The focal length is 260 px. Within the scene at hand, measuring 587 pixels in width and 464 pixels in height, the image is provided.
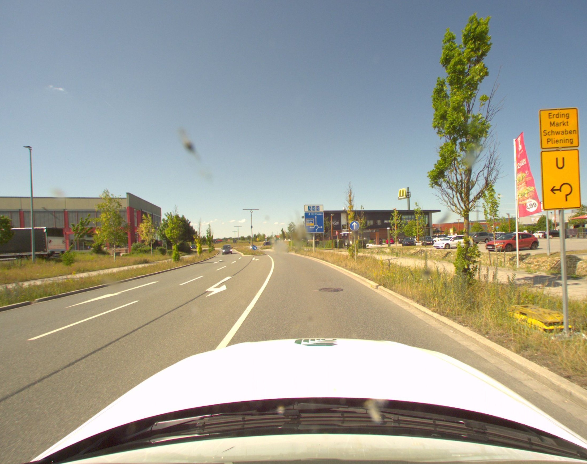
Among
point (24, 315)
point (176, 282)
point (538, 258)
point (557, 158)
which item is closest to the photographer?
point (557, 158)

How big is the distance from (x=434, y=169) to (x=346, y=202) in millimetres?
9753

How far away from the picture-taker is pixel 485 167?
19.1 feet

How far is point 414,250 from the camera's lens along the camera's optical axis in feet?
101

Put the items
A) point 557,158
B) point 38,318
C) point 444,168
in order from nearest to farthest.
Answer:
1. point 557,158
2. point 444,168
3. point 38,318

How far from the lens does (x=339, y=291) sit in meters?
7.76

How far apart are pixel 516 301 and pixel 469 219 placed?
6.55ft

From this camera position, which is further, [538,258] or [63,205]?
[63,205]

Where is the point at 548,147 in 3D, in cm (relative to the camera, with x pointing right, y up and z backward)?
(387, 126, -367)

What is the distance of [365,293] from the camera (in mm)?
7222

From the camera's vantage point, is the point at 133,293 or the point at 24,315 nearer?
the point at 24,315

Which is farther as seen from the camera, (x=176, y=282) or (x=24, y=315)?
(x=176, y=282)

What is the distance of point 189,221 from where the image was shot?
233ft

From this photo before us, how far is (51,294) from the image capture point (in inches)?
384

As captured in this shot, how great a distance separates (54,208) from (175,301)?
64.1m

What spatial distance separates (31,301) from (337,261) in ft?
45.5

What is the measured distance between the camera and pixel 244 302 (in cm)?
664

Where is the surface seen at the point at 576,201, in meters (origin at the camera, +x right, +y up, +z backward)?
(4.31, 0.46, -3.63)

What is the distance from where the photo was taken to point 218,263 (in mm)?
23377

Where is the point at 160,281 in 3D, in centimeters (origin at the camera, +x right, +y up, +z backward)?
(-629, -235, -1270)

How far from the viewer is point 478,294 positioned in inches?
207

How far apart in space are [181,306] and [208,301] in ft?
2.29

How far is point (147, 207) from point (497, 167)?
69232mm
